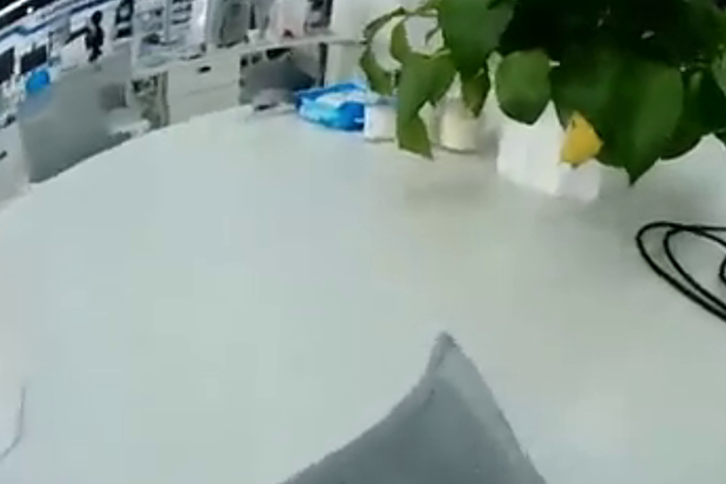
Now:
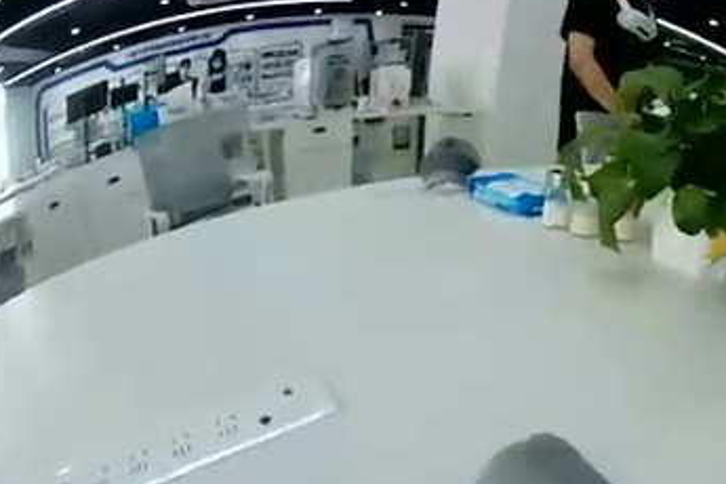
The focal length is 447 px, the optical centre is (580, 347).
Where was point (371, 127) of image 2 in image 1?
[267, 63]
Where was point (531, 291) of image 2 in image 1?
[293, 223]
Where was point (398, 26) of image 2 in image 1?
out of view
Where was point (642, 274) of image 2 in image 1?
[472, 189]
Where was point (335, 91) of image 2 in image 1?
[229, 28]
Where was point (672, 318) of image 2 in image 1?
[493, 250]
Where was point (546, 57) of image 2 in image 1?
out of view
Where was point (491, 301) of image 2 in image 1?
[232, 245]
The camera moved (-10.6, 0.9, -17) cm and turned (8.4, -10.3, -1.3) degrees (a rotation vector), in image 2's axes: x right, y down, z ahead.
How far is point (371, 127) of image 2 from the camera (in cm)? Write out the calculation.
In image 1: (267, 63)
Lens distortion: too large to triangulate
Depth by eye ≈ 369.4 cm
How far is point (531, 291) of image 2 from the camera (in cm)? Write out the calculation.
In image 1: (293, 223)
Lens distortion: too large to triangulate
Depth by eye ≈ 49.3 cm
